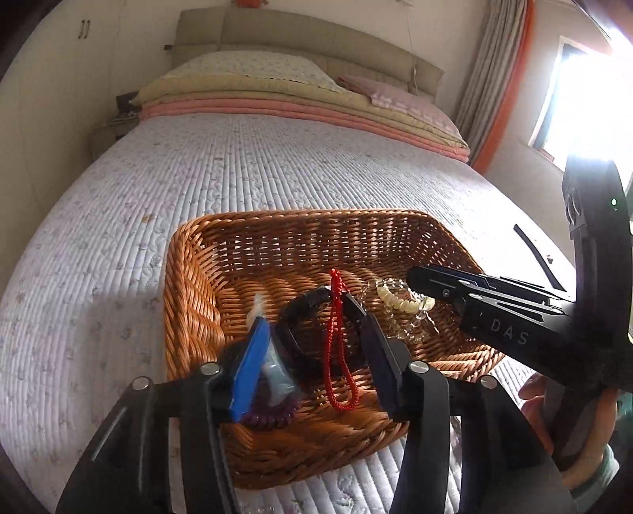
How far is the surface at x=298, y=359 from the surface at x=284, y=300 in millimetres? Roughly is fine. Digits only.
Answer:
67
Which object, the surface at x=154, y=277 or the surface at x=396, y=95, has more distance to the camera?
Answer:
surface at x=396, y=95
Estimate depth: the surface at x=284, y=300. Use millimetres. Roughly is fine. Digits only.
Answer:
205
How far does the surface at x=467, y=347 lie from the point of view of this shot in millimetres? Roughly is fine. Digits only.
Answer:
193
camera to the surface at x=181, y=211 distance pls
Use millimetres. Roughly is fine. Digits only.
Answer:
281
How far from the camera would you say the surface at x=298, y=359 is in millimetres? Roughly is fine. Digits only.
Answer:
146
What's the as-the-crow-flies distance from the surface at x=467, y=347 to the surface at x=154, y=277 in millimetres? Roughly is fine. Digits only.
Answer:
313
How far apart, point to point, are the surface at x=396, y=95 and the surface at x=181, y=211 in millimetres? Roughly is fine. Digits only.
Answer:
1192
